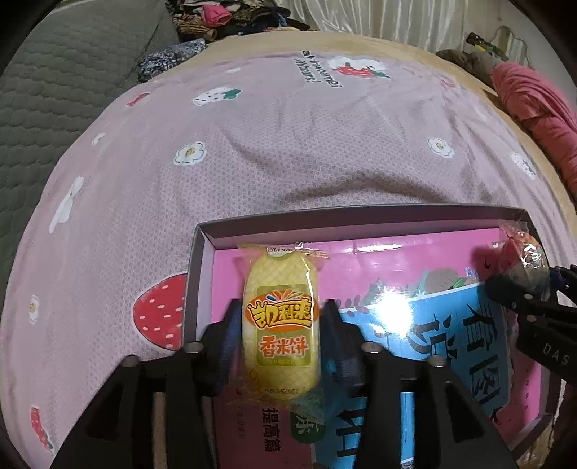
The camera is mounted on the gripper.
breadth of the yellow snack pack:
3.7 centimeters
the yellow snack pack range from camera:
10.9 centimeters
